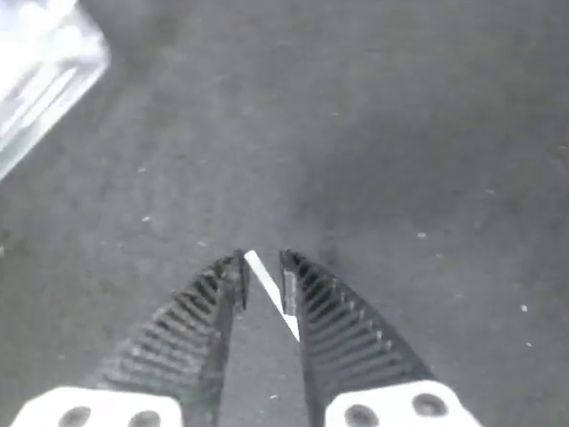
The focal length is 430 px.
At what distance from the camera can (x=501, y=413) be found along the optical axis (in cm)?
16.1

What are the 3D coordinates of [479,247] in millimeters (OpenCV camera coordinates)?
(63, 11, 139)

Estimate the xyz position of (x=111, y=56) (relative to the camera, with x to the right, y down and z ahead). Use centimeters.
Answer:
(-5.1, -4.7, 12.8)

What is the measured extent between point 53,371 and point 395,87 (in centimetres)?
16.6

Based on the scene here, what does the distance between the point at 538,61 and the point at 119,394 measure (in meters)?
0.132

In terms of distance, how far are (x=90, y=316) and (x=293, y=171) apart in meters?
0.095

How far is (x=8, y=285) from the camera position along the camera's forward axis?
0.159 meters

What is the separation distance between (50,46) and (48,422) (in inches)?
4.13

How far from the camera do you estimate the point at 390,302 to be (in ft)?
0.487

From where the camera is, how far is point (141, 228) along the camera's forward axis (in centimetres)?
14.7

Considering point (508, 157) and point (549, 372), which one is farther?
point (549, 372)

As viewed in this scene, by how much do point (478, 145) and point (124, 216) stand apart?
115mm

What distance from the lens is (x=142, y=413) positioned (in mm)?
76

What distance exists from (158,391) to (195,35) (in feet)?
0.311

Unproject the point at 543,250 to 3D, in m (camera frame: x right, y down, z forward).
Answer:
(0.083, 0.012, 0.138)

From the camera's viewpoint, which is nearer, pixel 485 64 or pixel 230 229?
pixel 485 64

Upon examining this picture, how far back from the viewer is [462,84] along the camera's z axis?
123mm

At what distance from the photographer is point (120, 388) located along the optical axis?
82mm

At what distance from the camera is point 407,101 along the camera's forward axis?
12.5 cm

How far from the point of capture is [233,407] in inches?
6.70

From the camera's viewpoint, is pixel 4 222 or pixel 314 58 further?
pixel 4 222
